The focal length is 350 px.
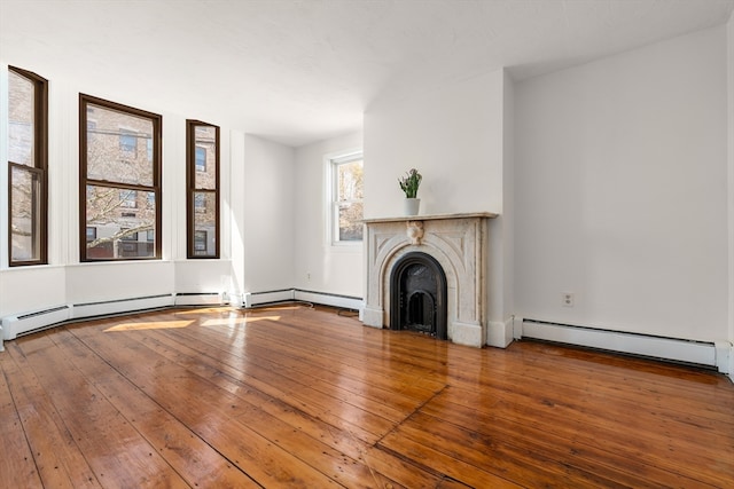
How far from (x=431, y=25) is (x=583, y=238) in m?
2.21

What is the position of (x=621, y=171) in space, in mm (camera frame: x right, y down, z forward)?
(2153, -622, 2941)

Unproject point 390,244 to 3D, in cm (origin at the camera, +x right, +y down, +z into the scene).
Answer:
(26, 0, 382)

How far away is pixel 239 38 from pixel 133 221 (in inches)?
124

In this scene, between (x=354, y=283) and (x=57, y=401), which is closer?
(x=57, y=401)

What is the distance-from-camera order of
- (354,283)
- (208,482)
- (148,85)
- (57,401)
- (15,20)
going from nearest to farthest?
1. (208,482)
2. (57,401)
3. (15,20)
4. (148,85)
5. (354,283)

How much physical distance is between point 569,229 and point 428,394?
6.82 ft

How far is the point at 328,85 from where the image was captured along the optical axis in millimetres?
3531

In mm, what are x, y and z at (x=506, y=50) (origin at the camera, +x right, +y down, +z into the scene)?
(1160, -1613, 2889)

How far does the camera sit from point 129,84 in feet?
11.3

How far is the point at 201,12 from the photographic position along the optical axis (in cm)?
242

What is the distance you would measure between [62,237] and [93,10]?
2.76 metres

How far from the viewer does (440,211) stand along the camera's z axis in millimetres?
3568

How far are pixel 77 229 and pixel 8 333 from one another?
1.33m

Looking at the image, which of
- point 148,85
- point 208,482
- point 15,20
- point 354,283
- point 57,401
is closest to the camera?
point 208,482

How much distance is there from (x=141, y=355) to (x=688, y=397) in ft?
13.0

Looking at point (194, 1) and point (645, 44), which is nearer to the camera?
point (194, 1)

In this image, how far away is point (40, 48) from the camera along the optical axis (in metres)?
2.85

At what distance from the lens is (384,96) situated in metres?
3.77

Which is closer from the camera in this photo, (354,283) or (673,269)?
(673,269)

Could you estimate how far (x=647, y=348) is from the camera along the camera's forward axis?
2.81 meters

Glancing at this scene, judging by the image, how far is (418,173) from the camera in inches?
146

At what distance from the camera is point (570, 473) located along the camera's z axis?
144 cm
